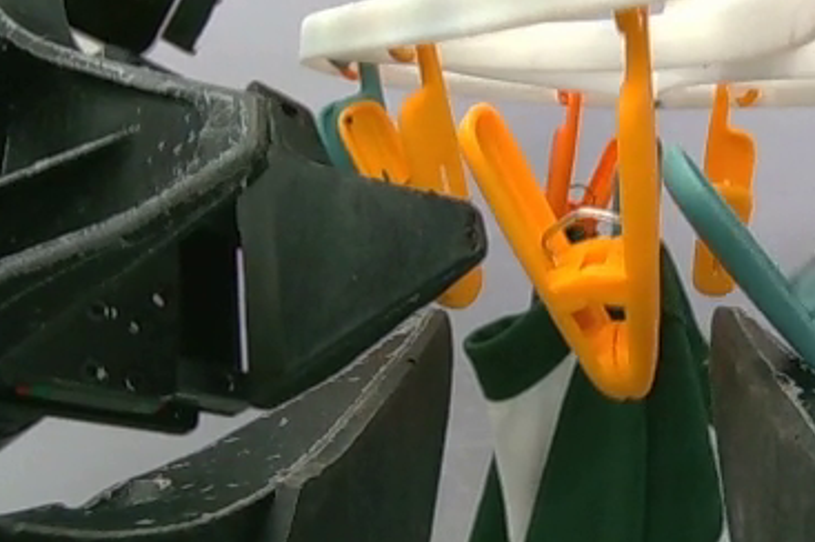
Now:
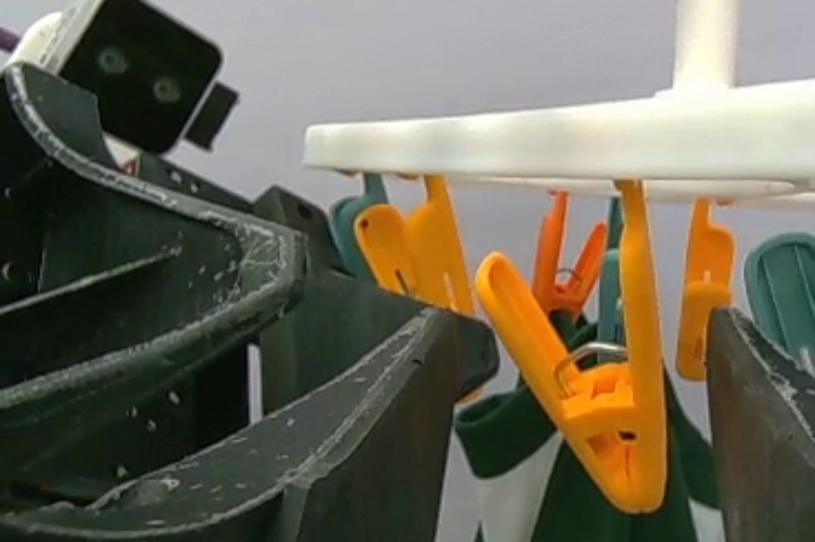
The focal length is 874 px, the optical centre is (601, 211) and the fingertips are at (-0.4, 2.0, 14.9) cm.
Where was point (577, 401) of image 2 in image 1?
[564, 272]
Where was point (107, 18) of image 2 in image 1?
out of view
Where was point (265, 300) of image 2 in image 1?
[225, 169]
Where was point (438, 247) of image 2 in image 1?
[433, 139]
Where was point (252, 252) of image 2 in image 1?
[211, 119]
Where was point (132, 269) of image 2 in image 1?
[89, 150]
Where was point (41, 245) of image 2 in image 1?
[3, 138]
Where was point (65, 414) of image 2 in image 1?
[24, 304]
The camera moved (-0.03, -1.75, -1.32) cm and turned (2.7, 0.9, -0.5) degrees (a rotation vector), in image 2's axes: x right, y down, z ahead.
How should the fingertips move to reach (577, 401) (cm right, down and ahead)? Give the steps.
Same point in image 1: (564, 272)
Lens distortion: small
Without the rotation = (564, 272) rotated by (-2.7, -0.9, 0.5) degrees = (549, 313)
Parallax in y = 313 - 401 = -88 px
Pixels from centre = 313 - 211 = 102 px
Depth = (focal length · move down - pixels from centre · move ahead) / parallax = (874 · (-1.75) - 102 · (-1.32)) / (-88) = (-1529.5 - (-134.64)) / (-88) = -1394.86 / (-88) = 15.9 cm
Right of the camera = (x - centre x) · depth / focal length = (577 - 601) · 15.9 / 874 = -0.4 cm
Down from the camera = (y - centre y) · depth / focal length = (401 - 211) · 15.9 / 874 = 3.5 cm
From the fingertips = (right, down, depth) - fingertips = (-0.4, 3.5, 15.9) - (-0.4, 2.0, 14.9) = (0.0, 1.5, 1.0) cm
Would closing now pinch that exact spot? maybe
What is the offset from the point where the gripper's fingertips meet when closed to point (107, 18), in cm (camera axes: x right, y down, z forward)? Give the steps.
Same point in image 1: out of view, so can't triangulate
Estimated depth ≈ 25.2 cm
Right of the camera ≈ -14.4 cm
Down from the camera ≈ -5.6 cm
From the fingertips = (right, down, depth) - fingertips = (-14.4, -5.6, 25.2) - (-0.4, 2.0, 14.9) = (-14.0, -7.6, 10.3) cm
Would closing now pinch that exact spot? no
